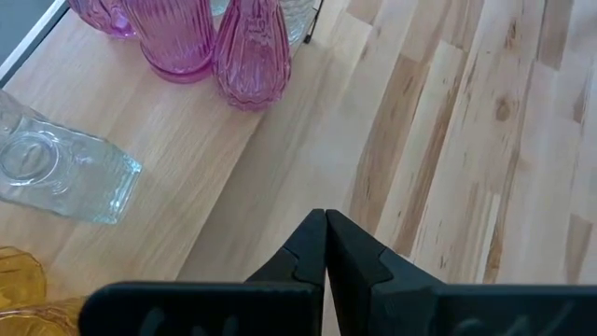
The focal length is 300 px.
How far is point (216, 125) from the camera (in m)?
0.269
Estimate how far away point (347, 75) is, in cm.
35.6
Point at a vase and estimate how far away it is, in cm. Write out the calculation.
Pixel: (252, 54)
Edge pixels: (215, 55), (289, 55)
Size in the image = 289 - 215 = 74 px
Actual size ~ 5.8 cm
Depth = focal length * actual size / size in the image = 300 * 5.8 / 74 = 23.5 cm
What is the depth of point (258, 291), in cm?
3.5
